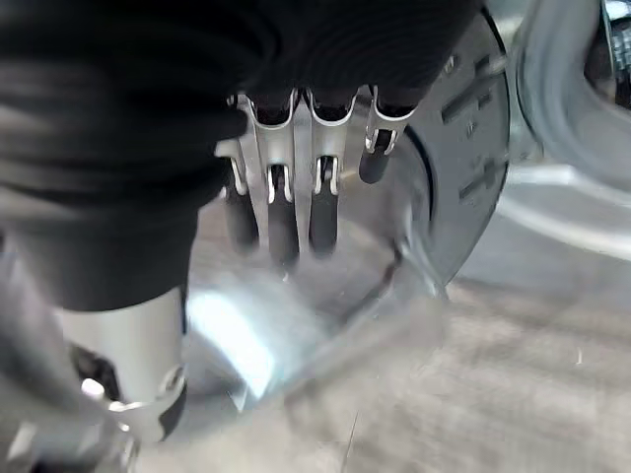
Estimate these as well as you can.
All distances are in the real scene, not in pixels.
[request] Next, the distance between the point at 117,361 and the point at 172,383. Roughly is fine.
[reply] Looks like 2cm.
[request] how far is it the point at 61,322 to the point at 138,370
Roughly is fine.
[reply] Somewhere around 2cm.
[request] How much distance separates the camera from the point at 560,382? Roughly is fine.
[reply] Approximately 40cm.
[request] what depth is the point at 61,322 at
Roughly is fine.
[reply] Maybe 6cm.
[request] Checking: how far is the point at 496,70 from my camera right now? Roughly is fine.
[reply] Looks like 19cm.
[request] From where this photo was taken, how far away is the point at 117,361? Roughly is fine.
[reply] 7cm, roughly.
